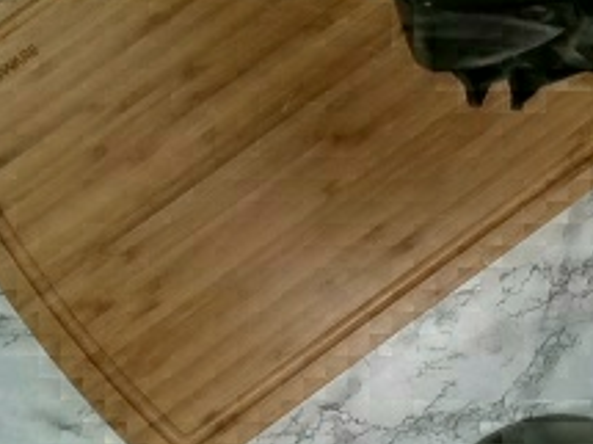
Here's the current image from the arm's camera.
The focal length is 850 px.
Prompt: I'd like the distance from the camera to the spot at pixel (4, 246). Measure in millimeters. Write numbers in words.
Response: Four hundred ninety-one millimetres.

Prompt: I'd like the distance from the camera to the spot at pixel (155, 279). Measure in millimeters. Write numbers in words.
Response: Four hundred eighty-two millimetres.

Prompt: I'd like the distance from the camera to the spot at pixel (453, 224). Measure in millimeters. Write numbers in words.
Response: Four hundred seventy-five millimetres.

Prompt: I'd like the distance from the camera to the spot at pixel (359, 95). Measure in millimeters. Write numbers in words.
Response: Four hundred eighty-three millimetres.

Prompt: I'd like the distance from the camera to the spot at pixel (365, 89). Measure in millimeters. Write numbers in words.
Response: Four hundred eighty-three millimetres.

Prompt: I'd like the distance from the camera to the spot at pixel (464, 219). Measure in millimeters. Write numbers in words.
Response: Four hundred seventy-five millimetres.

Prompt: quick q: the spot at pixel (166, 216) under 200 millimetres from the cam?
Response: No.

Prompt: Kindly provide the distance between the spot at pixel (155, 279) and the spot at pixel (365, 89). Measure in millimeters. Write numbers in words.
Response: One hundred sixty millimetres.

